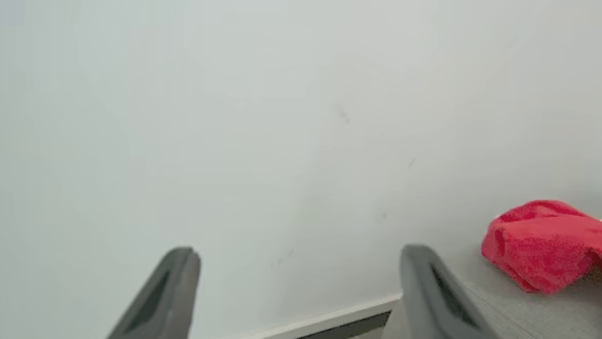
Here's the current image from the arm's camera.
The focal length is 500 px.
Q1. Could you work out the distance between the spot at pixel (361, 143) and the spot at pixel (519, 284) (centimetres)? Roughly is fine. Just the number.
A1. 31

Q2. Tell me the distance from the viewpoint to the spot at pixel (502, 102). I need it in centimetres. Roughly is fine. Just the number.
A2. 89

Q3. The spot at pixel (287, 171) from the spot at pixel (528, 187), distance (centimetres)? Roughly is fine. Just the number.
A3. 60

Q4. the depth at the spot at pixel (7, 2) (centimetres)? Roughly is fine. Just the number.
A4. 45

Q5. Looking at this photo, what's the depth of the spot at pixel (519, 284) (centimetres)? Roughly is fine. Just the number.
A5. 52

